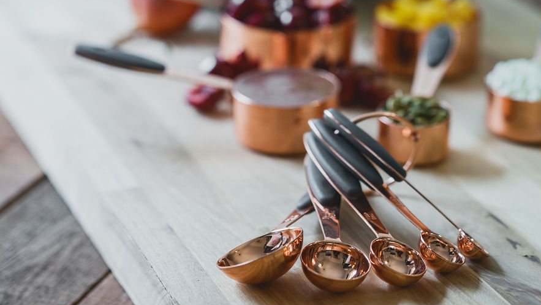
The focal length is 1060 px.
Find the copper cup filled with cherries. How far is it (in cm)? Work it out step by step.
Position in the image: (288, 24)
Endpoints: (221, 23), (355, 24)
Size in pixels = sqrt((355 - 221)**2 + (24 - 23)**2) = 134 px
Actual size ~ 9.0 cm
Depth = focal length * actual size / size in pixels = 1060 * 9.0 / 134 = 71.2 cm
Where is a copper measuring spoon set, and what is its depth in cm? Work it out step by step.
Position in the image: (325, 195)
Endpoints: (217, 261), (434, 205)
Size in pixels = sqrt((434 - 217)**2 + (261 - 205)**2) = 224 px
Actual size ~ 11.4 cm
Depth = focal length * actual size / size in pixels = 1060 * 11.4 / 224 = 53.9 cm
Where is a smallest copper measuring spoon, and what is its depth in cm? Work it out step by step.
Position in the image: (394, 167)
Endpoints: (333, 108), (484, 257)
Size in pixels = sqrt((484 - 333)**2 + (257 - 108)**2) = 212 px
Actual size ~ 11.0 cm
Depth = focal length * actual size / size in pixels = 1060 * 11.0 / 212 = 55.0 cm
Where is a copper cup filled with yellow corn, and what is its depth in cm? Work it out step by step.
Position in the image: (415, 27)
Endpoints: (375, 32), (479, 27)
Size in pixels = sqrt((479 - 375)**2 + (32 - 27)**2) = 104 px
Actual size ~ 7.4 cm
Depth = focal length * actual size / size in pixels = 1060 * 7.4 / 104 = 75.4 cm
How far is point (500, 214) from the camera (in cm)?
58.9
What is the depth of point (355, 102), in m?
0.71
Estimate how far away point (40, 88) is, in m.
0.73
